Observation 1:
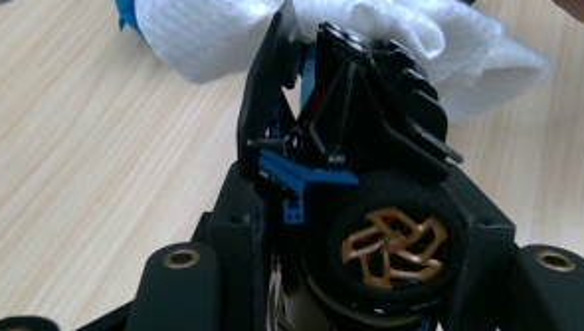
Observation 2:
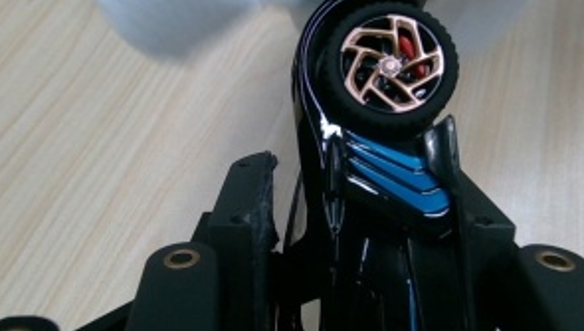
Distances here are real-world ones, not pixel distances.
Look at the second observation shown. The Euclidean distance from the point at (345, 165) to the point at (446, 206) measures 0.02m.
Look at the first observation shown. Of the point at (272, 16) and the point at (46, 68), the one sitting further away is the point at (46, 68).
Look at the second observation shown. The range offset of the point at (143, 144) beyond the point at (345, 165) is 0.14m.
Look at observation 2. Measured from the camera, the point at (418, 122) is 0.08m away.
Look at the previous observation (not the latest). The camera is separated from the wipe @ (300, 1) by 0.08m.
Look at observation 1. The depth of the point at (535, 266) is 0.07m.
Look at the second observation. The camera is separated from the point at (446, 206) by 0.08m.
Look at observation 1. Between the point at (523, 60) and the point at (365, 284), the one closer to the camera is the point at (365, 284).
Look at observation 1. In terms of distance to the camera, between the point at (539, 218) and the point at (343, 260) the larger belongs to the point at (539, 218).
